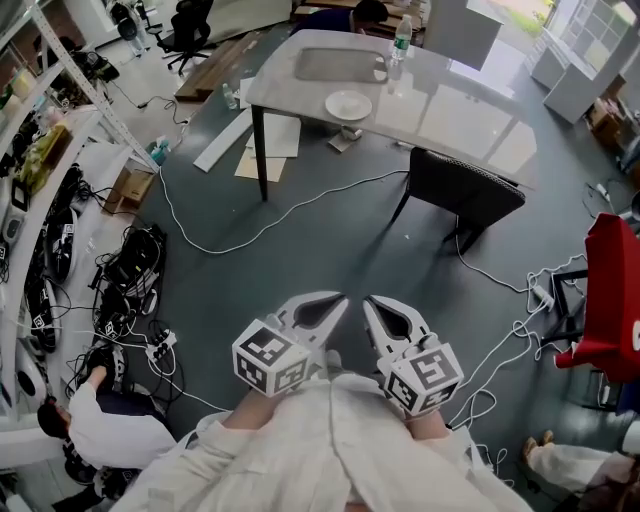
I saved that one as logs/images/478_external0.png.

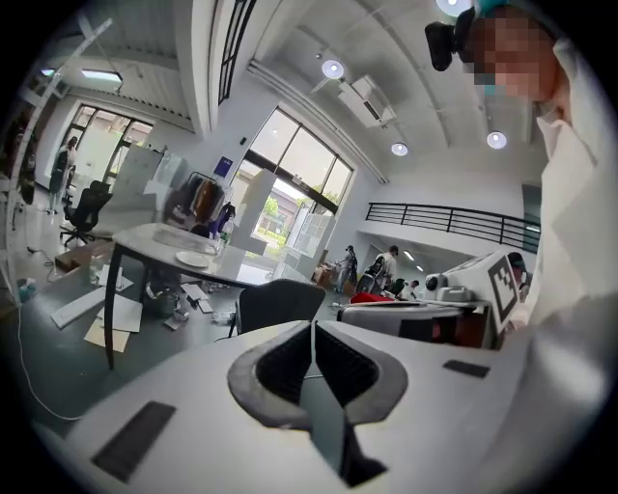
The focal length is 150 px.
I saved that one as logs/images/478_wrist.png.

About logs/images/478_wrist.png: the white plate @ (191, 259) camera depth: 53 cm
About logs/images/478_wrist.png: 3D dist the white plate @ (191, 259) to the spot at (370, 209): 600 cm
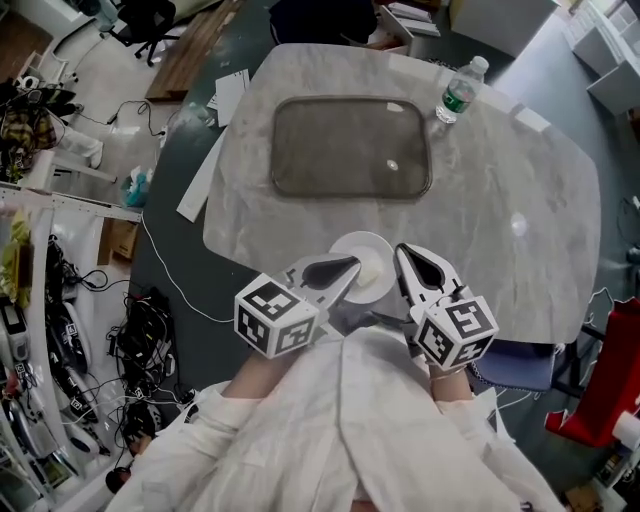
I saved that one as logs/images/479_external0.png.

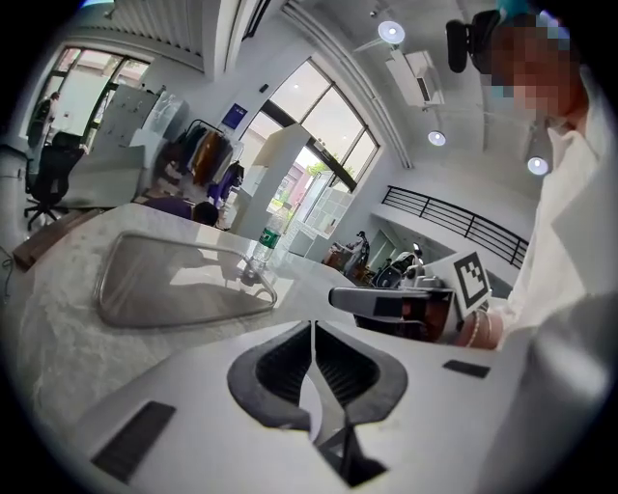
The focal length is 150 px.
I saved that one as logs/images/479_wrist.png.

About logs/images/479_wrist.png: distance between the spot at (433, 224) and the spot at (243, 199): 478 cm
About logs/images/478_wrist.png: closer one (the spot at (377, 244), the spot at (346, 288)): the spot at (346, 288)
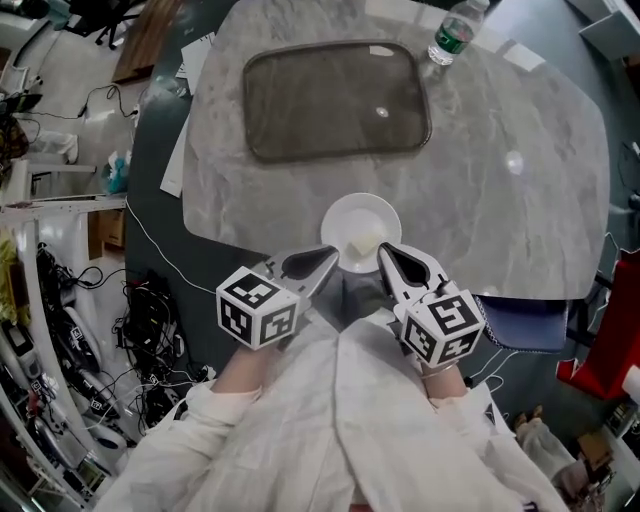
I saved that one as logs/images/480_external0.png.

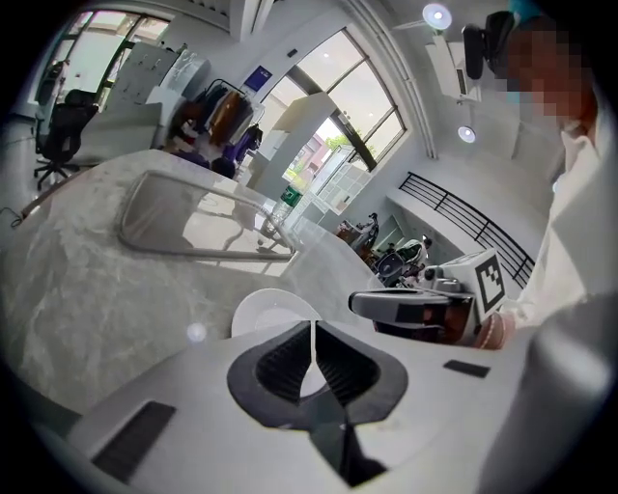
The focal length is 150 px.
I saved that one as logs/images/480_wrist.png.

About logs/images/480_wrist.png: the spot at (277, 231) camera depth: 43 cm
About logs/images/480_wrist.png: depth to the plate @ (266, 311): 19 cm
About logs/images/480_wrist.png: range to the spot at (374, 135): 340 cm
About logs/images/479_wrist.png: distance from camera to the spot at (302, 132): 157 cm
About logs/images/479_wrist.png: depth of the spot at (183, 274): 25 cm
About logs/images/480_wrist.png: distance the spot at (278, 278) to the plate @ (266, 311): 9 cm
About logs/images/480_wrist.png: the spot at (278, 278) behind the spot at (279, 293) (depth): 4 cm
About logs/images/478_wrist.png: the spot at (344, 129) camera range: 402 cm
